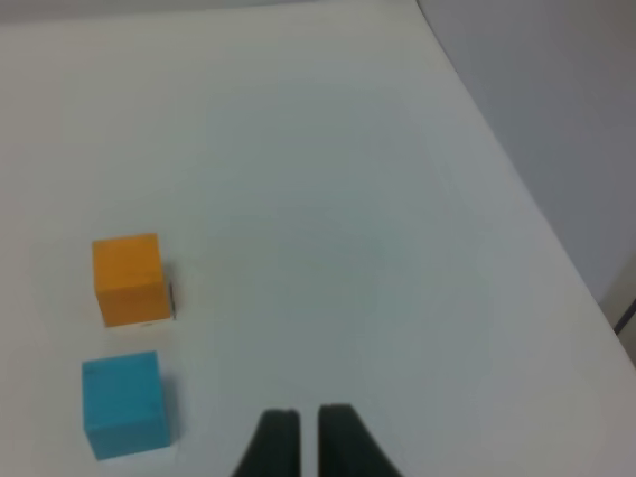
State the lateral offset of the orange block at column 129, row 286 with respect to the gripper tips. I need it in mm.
85 left

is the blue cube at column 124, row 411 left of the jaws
yes

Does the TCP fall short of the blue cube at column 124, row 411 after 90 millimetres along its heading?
yes

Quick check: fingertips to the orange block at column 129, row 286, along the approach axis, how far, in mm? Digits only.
278

